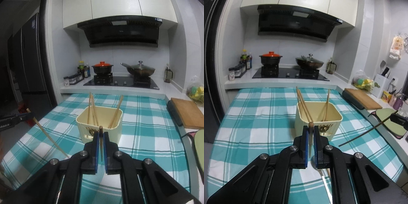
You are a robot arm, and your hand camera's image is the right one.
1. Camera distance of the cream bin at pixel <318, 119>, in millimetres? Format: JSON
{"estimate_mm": 457}
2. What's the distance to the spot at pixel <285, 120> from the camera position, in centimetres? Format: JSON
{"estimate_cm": 45.6}
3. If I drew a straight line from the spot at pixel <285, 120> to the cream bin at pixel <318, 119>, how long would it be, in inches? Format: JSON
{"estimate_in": 6.2}
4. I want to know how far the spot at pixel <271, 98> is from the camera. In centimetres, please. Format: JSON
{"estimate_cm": 60.8}
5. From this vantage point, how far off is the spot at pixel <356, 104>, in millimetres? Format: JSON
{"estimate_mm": 638}
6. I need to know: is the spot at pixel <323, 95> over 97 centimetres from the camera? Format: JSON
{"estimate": false}
